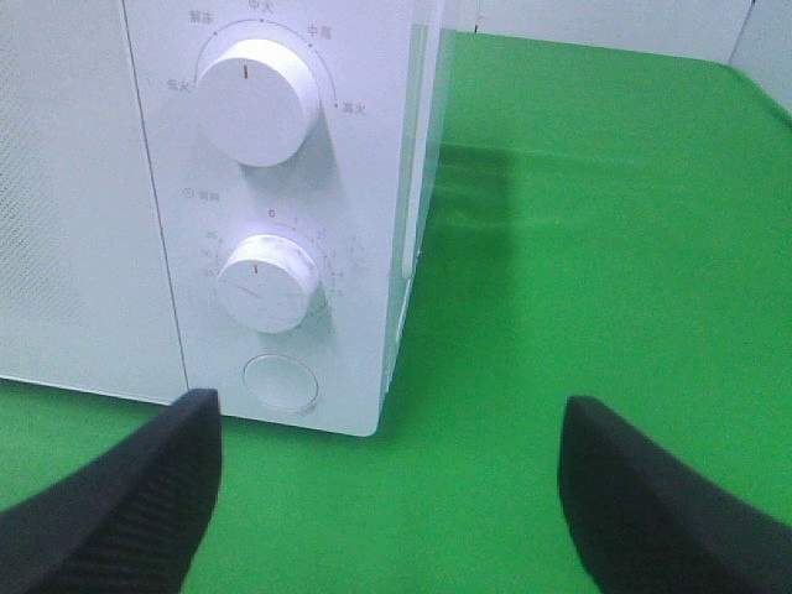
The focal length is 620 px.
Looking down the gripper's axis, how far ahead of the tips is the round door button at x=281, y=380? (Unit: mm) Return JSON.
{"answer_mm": 149}
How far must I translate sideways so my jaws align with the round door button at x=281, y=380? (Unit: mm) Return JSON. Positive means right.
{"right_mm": -50}
